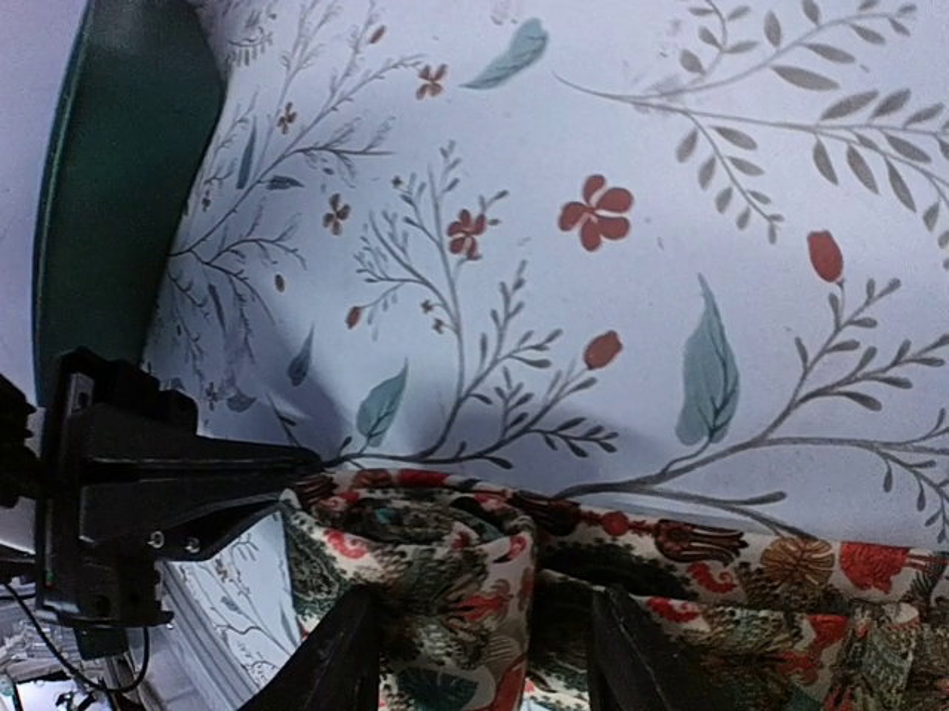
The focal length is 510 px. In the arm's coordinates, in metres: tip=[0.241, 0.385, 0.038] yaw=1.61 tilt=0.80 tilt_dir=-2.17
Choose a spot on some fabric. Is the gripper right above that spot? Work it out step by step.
Fabric: pixel (482, 571)
Spot straight below the gripper: (483, 610)
Offset right in the picture: about 0.003 m
Offset up in the picture: about 0.011 m
Picture right, in the arm's axes = (cos(yaw), sin(yaw)) = (cos(1.61), sin(1.61)) = (-0.039, 0.999)
Picture up, in the arm's axes = (-sin(yaw), cos(yaw)) = (-0.999, -0.039)
Move = offset right * picture right + offset up * picture up = 0.003 * (-0.039, 0.999) + 0.011 * (-0.999, -0.039) = (-0.011, 0.003) m
New position = tip + move = (0.241, 0.385) + (-0.011, 0.003) = (0.230, 0.388) m
Length of the move = sqrt((-0.011)^2 + 0.003^2) = 0.011 m
Lined up (within 0.02 m)? 0.011 < 0.02, so yes
